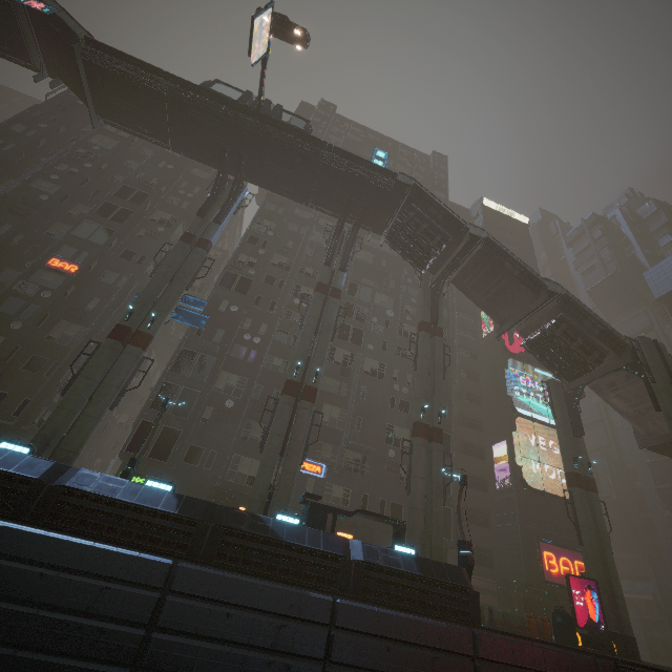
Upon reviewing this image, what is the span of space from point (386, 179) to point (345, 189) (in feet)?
11.1

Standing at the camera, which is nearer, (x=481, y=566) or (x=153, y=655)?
(x=153, y=655)

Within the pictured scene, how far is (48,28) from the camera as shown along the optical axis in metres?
24.7

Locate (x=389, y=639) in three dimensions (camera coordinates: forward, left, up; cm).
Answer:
(1258, -198, -1138)

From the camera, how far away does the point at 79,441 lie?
1638 centimetres

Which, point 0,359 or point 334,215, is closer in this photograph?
point 0,359

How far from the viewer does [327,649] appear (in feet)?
39.6

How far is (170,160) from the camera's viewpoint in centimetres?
3703

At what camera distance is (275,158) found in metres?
26.7

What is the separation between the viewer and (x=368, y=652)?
39.8 feet

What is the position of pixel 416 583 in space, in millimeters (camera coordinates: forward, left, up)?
(14320, -3423, -10539)

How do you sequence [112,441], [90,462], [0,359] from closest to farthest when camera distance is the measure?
[0,359], [90,462], [112,441]

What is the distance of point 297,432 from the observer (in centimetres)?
1995

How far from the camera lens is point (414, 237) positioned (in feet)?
87.2

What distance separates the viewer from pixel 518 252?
167 feet

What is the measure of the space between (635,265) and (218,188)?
71967mm

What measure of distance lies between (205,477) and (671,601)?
190ft

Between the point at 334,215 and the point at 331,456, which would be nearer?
the point at 331,456

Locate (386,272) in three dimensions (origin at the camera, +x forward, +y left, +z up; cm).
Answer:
(4056, -615, 767)

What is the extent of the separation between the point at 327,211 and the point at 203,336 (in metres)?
15.0

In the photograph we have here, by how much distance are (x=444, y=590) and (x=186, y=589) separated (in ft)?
34.5

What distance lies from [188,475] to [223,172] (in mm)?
23489

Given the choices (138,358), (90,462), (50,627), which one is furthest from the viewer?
(90,462)
